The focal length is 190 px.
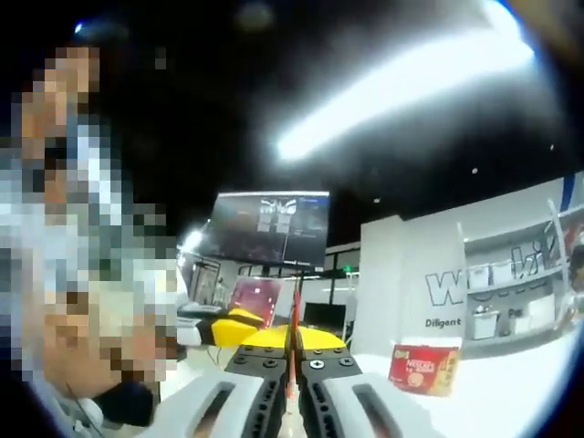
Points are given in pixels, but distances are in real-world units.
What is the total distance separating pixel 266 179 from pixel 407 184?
1.984 meters

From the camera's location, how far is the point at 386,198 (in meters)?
2.589

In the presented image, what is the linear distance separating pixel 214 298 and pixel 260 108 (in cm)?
508.1

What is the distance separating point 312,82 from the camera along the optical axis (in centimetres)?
133.4

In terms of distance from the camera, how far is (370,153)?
1.996m

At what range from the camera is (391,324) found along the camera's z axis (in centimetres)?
222.0

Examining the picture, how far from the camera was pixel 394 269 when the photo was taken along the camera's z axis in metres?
2.511

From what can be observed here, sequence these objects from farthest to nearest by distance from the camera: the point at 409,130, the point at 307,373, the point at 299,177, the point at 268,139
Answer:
the point at 299,177 > the point at 268,139 > the point at 409,130 > the point at 307,373

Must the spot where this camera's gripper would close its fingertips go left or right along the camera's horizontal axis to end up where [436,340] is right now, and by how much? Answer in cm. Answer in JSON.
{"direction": "right", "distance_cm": 45.1}

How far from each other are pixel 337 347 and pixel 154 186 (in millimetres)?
4194

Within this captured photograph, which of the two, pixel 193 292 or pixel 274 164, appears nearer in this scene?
pixel 274 164

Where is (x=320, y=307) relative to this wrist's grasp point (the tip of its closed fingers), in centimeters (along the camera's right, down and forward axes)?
(50.0, 128.2, 329.4)

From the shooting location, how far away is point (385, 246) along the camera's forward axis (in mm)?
2761

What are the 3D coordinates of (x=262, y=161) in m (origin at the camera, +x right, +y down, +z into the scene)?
(-0.403, -0.981, 2.363)

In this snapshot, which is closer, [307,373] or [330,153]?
[307,373]

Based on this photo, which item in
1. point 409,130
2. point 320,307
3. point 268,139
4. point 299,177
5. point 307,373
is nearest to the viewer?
point 307,373

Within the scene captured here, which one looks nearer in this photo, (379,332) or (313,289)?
(379,332)

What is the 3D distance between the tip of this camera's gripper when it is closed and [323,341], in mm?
44

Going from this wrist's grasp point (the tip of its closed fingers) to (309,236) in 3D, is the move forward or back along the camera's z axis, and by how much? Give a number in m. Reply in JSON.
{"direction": "forward", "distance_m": 0.659}

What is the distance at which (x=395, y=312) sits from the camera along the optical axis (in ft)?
7.422

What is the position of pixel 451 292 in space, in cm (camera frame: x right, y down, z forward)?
(213.6, 75.9, 188.8)

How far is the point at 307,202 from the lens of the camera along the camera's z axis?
84.4 cm

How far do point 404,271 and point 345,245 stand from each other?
1.716m

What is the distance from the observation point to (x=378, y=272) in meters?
2.702

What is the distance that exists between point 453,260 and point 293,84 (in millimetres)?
2904

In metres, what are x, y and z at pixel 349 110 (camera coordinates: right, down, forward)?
(0.453, -1.023, 1.287)

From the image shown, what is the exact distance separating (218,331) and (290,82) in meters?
1.926
